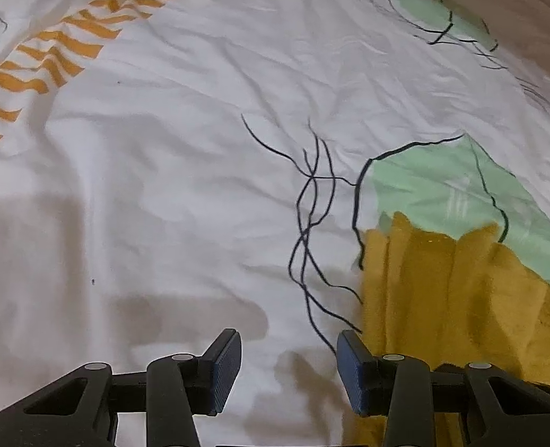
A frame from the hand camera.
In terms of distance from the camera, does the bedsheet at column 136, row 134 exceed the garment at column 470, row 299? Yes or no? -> yes
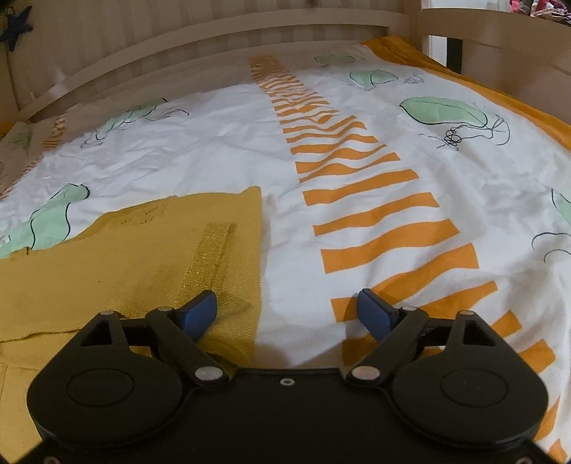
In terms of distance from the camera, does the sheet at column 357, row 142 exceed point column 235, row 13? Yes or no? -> no
